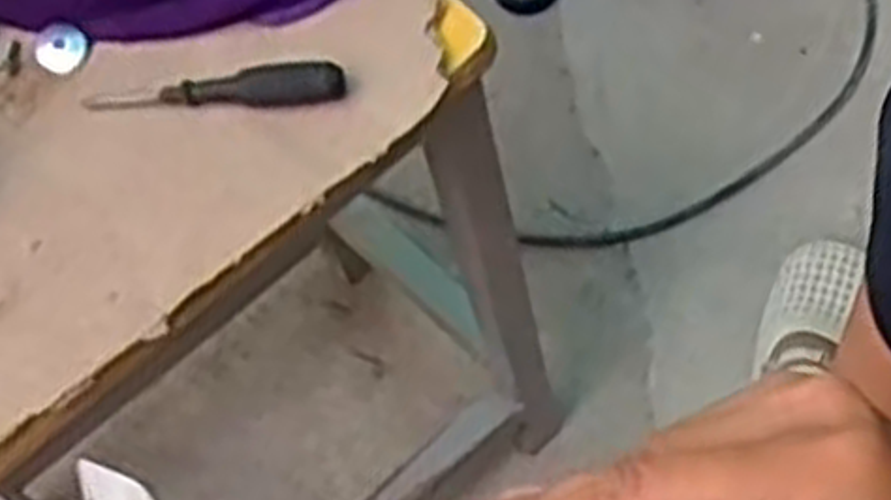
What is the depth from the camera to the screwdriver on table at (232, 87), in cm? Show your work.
Edges: (86, 103), (348, 86)
Physical span parallel to the image plane ~ 10.4 cm
Span in the image = sqrt((348 - 86)**2 + (103 - 86)**2) = 263 px
Focal length ~ 1380 px
Distance = focal length * physical span / span in the image = 1380 * 10.4 / 263 = 54.6 cm
